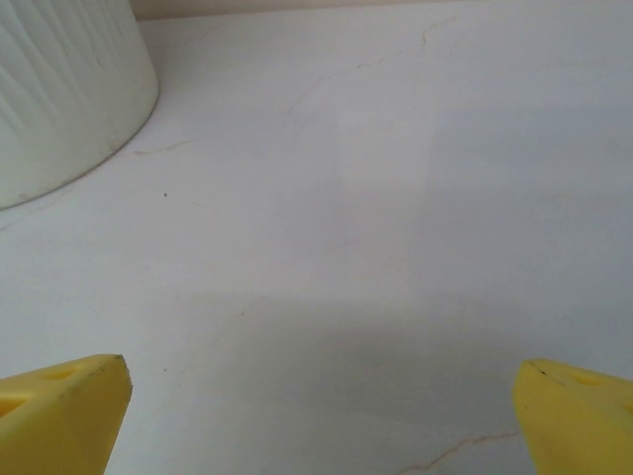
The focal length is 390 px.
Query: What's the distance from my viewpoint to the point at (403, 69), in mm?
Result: Maybe 308 millimetres.
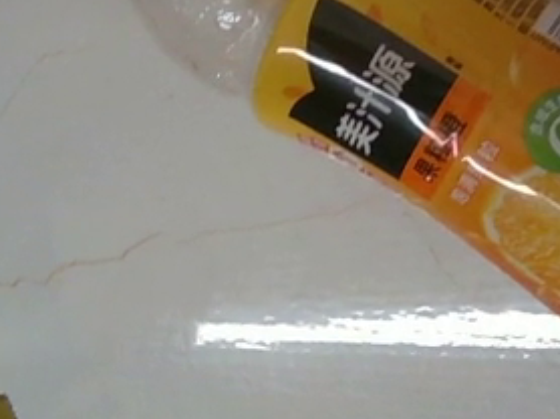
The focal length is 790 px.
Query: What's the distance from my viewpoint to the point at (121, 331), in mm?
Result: Maybe 267 millimetres.
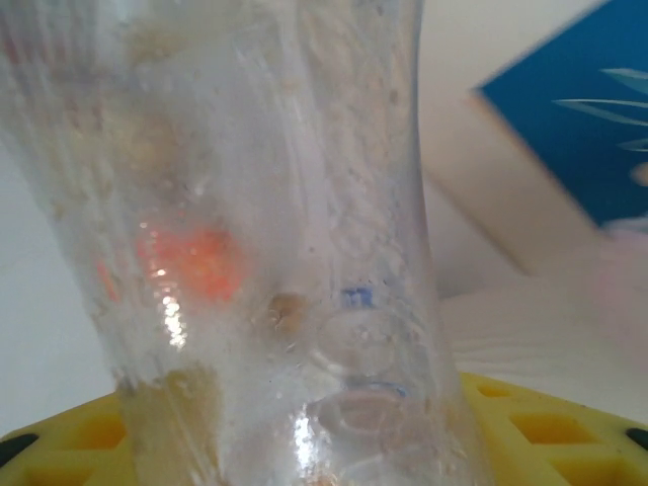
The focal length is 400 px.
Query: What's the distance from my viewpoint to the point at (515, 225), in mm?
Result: Maybe 540 millimetres.
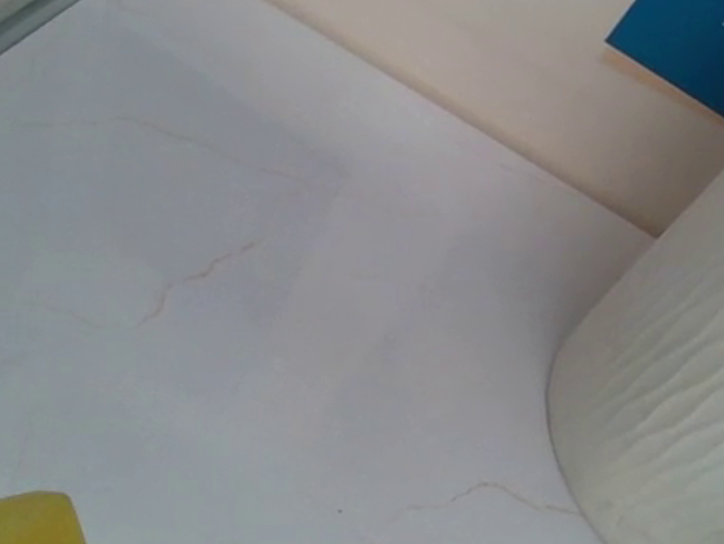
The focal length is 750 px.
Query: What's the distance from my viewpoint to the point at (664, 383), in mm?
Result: Maybe 382 millimetres.
